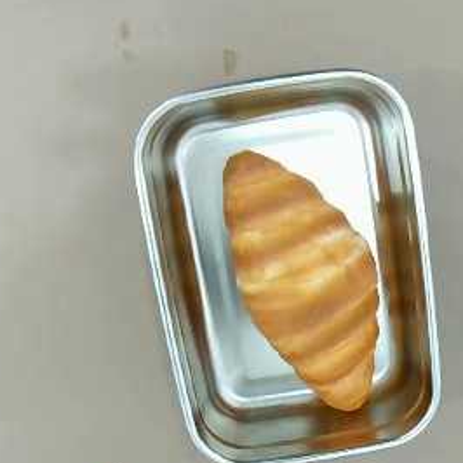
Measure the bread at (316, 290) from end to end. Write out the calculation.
Actual size ~ 12.0 cm
Edge pixels: (223, 175), (372, 359)
Size in the image = sqrt((372 - 223)**2 + (359 - 175)**2) = 237 px
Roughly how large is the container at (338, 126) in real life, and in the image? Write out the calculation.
Actual size ~ 19.5 cm
Edge pixels: (263, 81), (321, 456)
Size in the image = sqrt((321 - 263)**2 + (456 - 81)**2) = 379 px
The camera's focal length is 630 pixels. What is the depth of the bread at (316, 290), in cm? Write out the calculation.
Distance = focal length * actual size / size in the image = 630 * 12.0 / 237 = 31.9 cm
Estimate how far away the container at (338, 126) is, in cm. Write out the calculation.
Distance = focal length * actual size / size in the image = 630 * 19.5 / 379 = 32.4 cm
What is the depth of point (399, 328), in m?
0.346
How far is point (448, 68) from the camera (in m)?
0.314
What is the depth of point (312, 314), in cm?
30.3
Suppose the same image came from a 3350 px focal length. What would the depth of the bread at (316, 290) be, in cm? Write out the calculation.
Distance = focal length * actual size / size in the image = 3350 * 12.0 / 237 = 169.6 cm
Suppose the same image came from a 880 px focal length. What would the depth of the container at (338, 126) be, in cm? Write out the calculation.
Distance = focal length * actual size / size in the image = 880 * 19.5 / 379 = 45.3 cm
